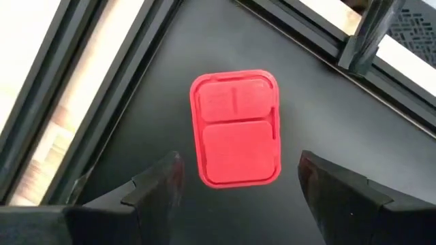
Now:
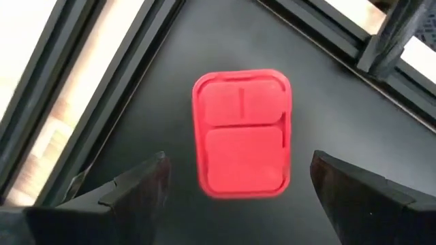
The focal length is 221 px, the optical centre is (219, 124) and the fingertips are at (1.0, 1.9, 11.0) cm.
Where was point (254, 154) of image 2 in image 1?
[247, 146]
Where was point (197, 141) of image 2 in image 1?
[195, 136]
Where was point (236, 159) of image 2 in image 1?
[232, 151]
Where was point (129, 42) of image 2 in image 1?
[130, 43]
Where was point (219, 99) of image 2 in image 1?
[214, 97]
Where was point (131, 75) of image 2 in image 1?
[130, 78]
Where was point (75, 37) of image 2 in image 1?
[77, 40]
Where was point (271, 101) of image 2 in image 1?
[261, 98]
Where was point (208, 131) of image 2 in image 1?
[205, 127]
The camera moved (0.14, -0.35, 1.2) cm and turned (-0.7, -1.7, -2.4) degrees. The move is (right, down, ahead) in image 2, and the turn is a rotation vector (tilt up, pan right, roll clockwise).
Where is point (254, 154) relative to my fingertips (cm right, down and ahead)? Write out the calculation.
In image 1: (247, 146)
Lens distortion: small
Without the rotation = (247, 146) rotated by (0.7, 1.7, 2.4) degrees = (253, 145)
Disparity in y = 145 − 154 = -9 px, too small to triangulate
Estimated depth ≈ 10.8 cm
Right of the camera = (x − centre x) × depth ÷ focal length = (254 − 219) × 10.8 ÷ 221 = 1.7 cm
Down from the camera = (y − centre y) × depth ÷ focal length = (154 − 124) × 10.8 ÷ 221 = 1.5 cm
Offset = (right, down, depth) − fingertips = (1.7, 1.5, 10.8) − (1.0, 1.9, 11.0) = (0.7, -0.4, -0.2) cm
Would the fingertips close on that exact spot? yes
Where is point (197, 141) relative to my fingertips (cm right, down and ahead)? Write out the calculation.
In image 1: (195, 136)
Lens distortion: small
Without the rotation = (195, 136) rotated by (0.7, 1.7, 2.4) degrees = (201, 132)
Disparity in y = 132 − 141 = -9 px, too small to triangulate
Estimated depth ≈ 10.9 cm
Right of the camera = (x − centre x) × depth ÷ focal length = (197 − 219) × 10.9 ÷ 221 = -1.1 cm
Down from the camera = (y − centre y) × depth ÷ focal length = (141 − 124) × 10.9 ÷ 221 = 0.8 cm
Offset = (right, down, depth) − fingertips = (-1.1, 0.8, 10.9) − (1.0, 1.9, 11.0) = (-2.1, -1.1, -0.1) cm
Would the fingertips close on that exact spot? maybe
